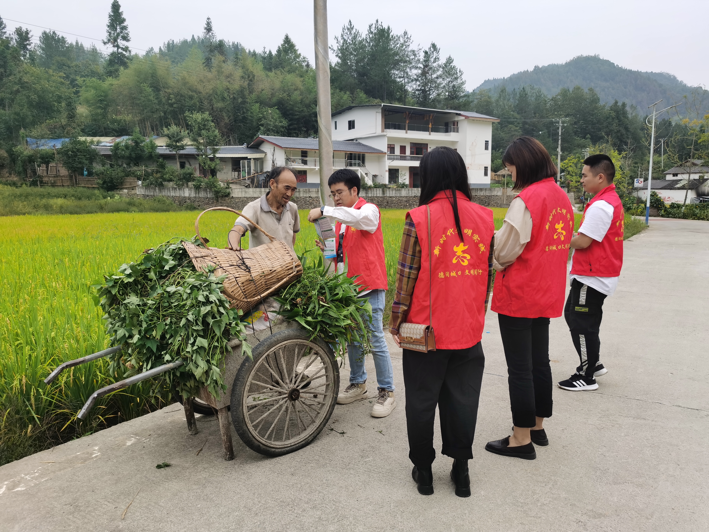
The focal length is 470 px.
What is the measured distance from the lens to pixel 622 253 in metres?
3.56

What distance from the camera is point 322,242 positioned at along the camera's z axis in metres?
3.32

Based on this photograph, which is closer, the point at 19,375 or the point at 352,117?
the point at 19,375

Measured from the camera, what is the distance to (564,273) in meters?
2.71

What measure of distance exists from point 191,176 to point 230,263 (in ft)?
105

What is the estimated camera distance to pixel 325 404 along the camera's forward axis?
2895 millimetres

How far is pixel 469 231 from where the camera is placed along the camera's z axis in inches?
88.5

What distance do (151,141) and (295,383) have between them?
34998 millimetres

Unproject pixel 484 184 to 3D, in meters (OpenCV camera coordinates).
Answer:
(13.07, -8.19, 47.28)

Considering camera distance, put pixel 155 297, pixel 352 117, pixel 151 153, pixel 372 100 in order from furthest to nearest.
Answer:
pixel 372 100 > pixel 352 117 > pixel 151 153 > pixel 155 297

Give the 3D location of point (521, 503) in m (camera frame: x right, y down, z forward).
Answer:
(0.81, 1.15, 2.28)

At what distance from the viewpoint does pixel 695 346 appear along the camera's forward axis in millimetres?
4668

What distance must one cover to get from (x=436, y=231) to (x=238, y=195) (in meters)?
29.6

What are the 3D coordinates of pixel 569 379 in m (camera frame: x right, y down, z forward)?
(1.71, 0.90, 3.75)

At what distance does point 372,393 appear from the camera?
359 centimetres

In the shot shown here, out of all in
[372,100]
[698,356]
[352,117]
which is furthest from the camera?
[372,100]

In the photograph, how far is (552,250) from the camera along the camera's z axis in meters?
2.63

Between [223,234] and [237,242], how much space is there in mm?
8554

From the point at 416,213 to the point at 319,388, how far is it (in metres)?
1.62

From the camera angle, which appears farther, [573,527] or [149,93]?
[149,93]

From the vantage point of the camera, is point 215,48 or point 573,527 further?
point 215,48

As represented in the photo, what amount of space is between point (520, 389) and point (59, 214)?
23141 millimetres

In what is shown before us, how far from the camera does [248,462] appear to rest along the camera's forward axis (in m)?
2.64
